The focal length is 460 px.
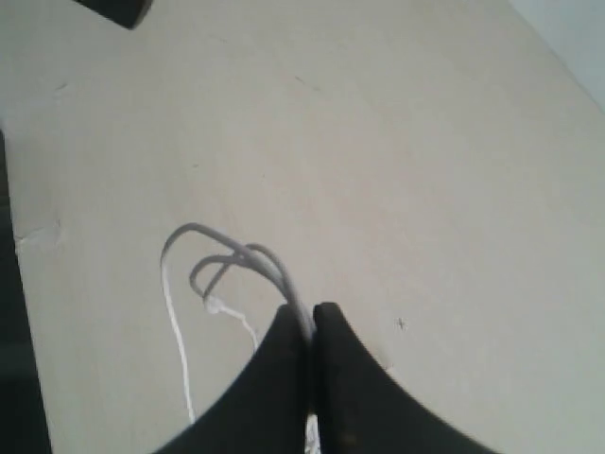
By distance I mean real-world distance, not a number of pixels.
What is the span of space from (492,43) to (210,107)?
399 mm

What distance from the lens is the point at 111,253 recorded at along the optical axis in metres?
0.460

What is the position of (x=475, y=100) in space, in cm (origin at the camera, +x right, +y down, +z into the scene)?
(22.4, -13.7, 59.9)

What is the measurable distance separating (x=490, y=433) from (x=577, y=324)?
147 mm

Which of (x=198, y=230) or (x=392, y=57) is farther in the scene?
(x=392, y=57)

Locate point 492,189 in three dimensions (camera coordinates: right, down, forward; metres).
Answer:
(0.220, -0.021, 0.537)

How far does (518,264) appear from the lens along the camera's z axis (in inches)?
19.49

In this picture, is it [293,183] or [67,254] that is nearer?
[67,254]

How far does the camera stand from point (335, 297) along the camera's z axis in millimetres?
459

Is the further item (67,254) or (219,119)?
(219,119)

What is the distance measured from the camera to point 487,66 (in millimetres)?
629

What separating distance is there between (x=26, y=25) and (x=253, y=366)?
65.5 centimetres

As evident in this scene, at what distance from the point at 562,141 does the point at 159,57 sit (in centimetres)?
51.0

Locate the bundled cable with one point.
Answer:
(236, 256)

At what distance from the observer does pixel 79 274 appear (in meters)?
0.448

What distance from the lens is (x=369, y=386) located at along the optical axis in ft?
0.257

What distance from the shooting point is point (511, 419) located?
1.385ft

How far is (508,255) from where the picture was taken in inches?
19.61
